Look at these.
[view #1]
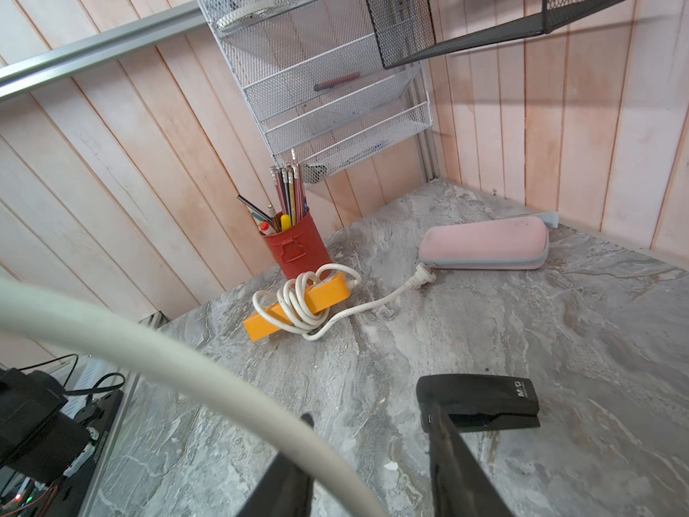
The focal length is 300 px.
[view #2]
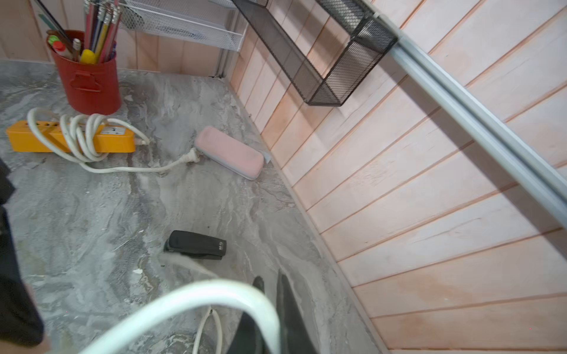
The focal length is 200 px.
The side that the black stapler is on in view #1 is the right.
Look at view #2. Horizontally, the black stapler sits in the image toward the left.
